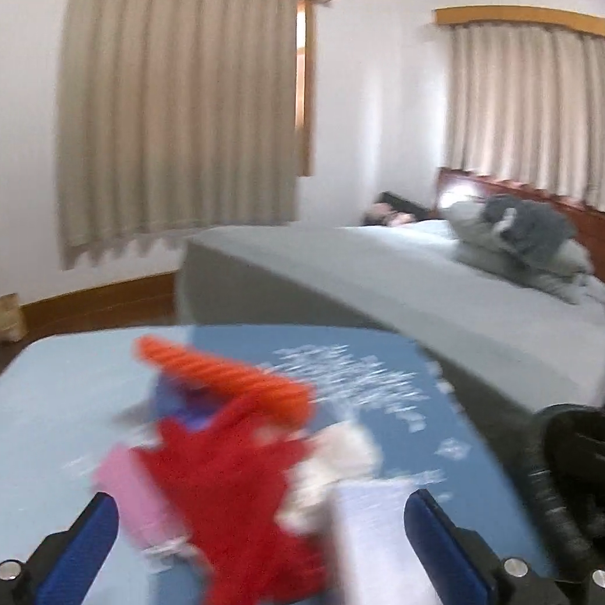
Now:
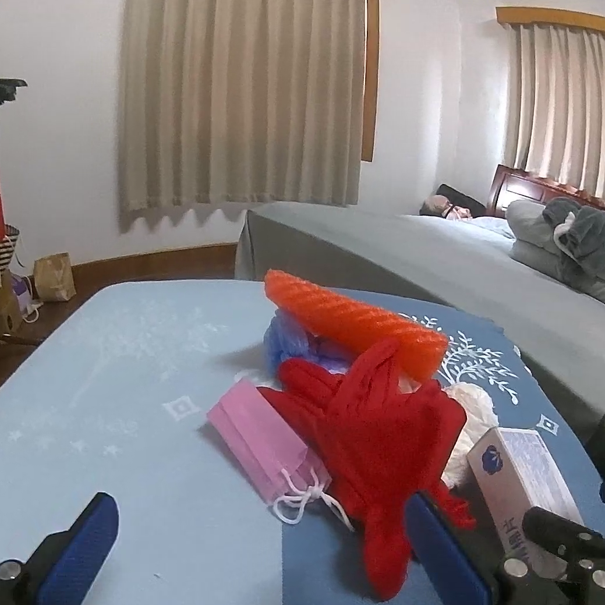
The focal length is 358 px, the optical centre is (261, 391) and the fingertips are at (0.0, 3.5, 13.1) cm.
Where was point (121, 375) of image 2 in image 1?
[34, 438]
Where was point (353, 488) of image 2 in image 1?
[199, 543]
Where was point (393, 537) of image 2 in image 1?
[232, 587]
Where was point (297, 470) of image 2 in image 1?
[159, 524]
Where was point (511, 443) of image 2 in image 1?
[354, 500]
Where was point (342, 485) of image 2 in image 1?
[194, 539]
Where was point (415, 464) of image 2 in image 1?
[243, 525]
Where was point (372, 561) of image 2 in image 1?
out of view
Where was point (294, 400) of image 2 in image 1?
[163, 458]
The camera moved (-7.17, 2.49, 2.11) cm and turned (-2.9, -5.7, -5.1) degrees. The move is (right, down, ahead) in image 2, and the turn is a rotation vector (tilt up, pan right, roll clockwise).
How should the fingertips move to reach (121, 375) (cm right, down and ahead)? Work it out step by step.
Same point in image 1: (34, 438)
Lens distortion: too large to triangulate
Depth ≈ 30.3 cm
Right of the camera ≈ -12.5 cm
Down from the camera ≈ -1.4 cm
Offset = (right, down, depth) − fingertips = (-12.5, -1.4, 30.3) − (0.0, 3.5, 13.1) = (-12.5, -4.9, 17.2) cm
Between the fingers? no
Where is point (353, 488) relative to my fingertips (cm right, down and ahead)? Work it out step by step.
Same point in image 1: (199, 543)
Lens distortion: too large to triangulate
Depth ≈ 18.3 cm
Right of the camera ≈ 4.9 cm
Down from the camera ≈ 5.2 cm
Offset = (right, down, depth) − fingertips = (4.9, 5.2, 18.3) − (0.0, 3.5, 13.1) = (4.9, 1.7, 5.2) cm
Between the fingers? no
